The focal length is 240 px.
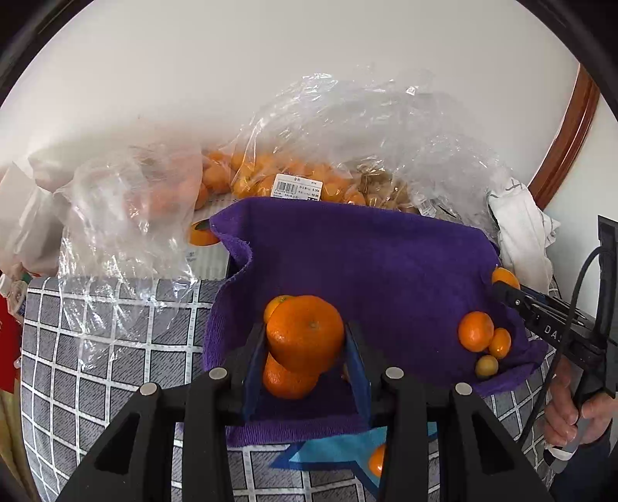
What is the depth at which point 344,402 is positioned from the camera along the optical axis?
16.1 centimetres

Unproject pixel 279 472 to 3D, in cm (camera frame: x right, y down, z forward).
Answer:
(-1.9, 15.1, 12.7)

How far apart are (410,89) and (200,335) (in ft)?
1.00

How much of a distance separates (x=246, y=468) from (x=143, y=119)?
1.421 feet

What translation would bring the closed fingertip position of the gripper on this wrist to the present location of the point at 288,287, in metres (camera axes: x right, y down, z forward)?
(-0.015, -0.018, 0.084)

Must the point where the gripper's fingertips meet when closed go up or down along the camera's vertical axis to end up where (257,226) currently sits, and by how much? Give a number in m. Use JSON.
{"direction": "up", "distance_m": 0.075}

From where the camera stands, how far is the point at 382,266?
0.808 ft

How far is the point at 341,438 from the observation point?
0.489 feet

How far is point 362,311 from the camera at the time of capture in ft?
0.70

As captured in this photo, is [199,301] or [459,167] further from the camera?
[459,167]

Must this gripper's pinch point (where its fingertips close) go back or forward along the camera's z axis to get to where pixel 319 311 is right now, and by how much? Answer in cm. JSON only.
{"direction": "back", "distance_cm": 2.1}

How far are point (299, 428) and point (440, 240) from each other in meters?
0.27

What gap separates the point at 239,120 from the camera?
27.4cm

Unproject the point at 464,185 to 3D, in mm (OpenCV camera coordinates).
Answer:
(271, -141, 321)

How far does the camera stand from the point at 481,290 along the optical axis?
0.25 metres

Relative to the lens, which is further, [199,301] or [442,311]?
[442,311]

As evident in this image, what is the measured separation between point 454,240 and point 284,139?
10.14 inches

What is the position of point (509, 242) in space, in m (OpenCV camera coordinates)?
(0.336, -0.043, 0.282)

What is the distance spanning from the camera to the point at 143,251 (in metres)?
0.19

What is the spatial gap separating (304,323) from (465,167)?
0.37 metres

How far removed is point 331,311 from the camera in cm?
11.2

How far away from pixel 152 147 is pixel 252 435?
0.31 m

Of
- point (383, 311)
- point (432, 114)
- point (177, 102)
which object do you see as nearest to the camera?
point (383, 311)

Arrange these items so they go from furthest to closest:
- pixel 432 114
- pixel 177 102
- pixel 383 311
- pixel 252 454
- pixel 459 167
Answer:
pixel 459 167 > pixel 432 114 > pixel 177 102 > pixel 383 311 > pixel 252 454

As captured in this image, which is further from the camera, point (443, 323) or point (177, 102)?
point (177, 102)

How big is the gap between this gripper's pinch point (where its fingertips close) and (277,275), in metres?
0.10

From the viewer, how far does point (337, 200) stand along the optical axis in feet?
0.89
